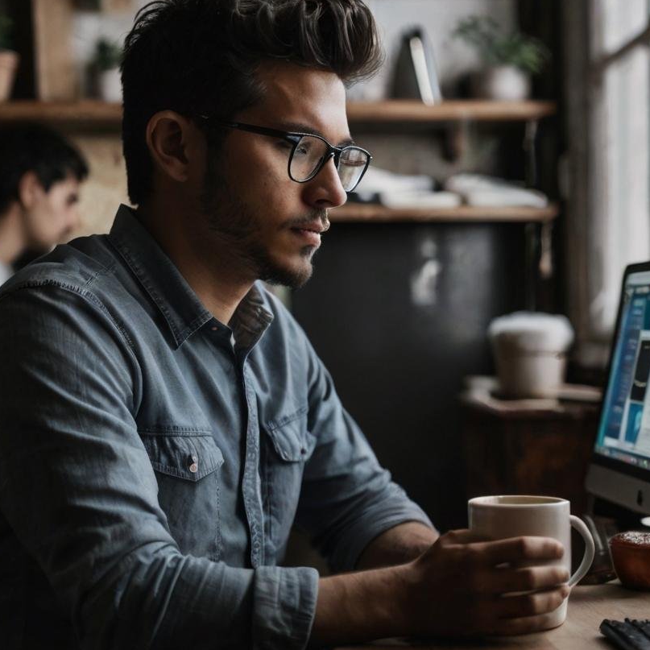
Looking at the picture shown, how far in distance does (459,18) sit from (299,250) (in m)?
2.73

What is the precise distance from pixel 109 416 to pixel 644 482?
2.50 ft

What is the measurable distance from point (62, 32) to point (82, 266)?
2.84m

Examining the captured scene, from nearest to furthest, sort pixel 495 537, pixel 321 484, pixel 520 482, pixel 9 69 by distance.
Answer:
pixel 495 537, pixel 321 484, pixel 520 482, pixel 9 69

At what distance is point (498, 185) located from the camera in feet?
12.1

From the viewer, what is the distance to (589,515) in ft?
5.71

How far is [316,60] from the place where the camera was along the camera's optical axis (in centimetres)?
144

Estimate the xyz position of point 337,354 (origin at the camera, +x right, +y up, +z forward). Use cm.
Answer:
(5, -11, 380)

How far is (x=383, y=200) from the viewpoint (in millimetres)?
3622

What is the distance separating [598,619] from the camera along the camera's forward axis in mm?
1135

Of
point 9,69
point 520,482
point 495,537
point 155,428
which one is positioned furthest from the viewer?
point 9,69

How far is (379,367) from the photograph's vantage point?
3812 millimetres

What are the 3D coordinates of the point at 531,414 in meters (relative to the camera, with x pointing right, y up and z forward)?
(0.57, -0.25, 2.79)

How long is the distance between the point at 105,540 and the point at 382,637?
0.30 meters

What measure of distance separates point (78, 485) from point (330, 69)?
721 mm

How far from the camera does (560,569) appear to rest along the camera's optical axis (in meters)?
1.05

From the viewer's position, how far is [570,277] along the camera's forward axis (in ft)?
12.3

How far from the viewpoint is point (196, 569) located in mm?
1037

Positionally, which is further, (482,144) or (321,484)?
(482,144)

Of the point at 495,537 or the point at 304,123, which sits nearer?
the point at 495,537

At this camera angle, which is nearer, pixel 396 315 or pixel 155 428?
pixel 155 428

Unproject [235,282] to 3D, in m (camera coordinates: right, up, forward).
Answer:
(-0.13, 0.06, 1.49)

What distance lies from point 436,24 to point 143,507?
3170mm
